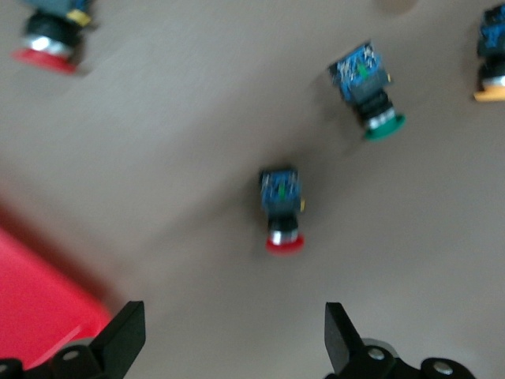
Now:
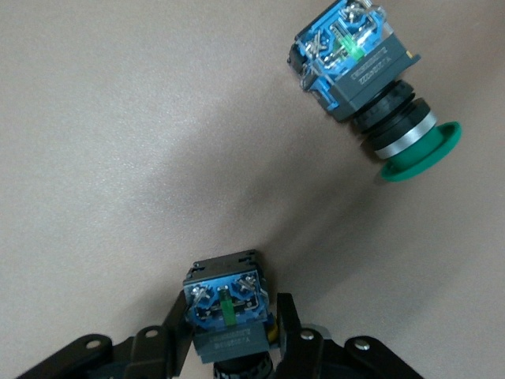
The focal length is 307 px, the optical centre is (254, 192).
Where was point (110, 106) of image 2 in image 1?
[228, 78]
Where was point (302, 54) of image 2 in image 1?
[338, 68]
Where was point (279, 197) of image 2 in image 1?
[309, 142]
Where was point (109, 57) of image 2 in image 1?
[232, 50]
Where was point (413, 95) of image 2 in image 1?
[387, 99]
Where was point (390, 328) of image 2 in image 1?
[352, 221]
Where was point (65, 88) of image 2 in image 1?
[205, 64]
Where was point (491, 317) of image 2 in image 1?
[404, 222]
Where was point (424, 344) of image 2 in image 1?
[368, 232]
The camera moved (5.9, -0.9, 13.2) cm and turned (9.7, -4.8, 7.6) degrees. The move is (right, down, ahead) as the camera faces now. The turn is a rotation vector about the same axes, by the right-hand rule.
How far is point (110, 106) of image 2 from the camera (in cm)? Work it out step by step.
In image 1: (228, 78)
Lens distortion: small
With the camera's turn undone = (228, 78) rotated by (-9.7, 4.8, -7.6) degrees = (244, 137)
Parallax in x = 244 - 110 = 134 px
Pixels from centre = 244 - 254 = -10 px
Depth = (focal length * move right - pixels from centre * move ahead) / parallax = (307 * 5.9 - (-10) * 13.2) / 134 = (1811.3 - (-132)) / 134 = 1943.3 / 134 = 14.5 cm
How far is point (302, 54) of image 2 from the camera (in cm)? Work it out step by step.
In image 1: (338, 68)
Lens distortion: small
With the camera's turn undone = (338, 68) rotated by (-9.7, 4.8, -7.6) degrees = (347, 112)
Parallax in y = 112 - 54 = 58 px
Pixels from centre = 112 - 192 = -80 px
Depth = (focal length * move down - pixels from centre * move ahead) / parallax = (307 * (-0.9) - (-80) * 13.2) / 58 = (-276.3 - (-1056)) / 58 = 779.7 / 58 = 13.4 cm
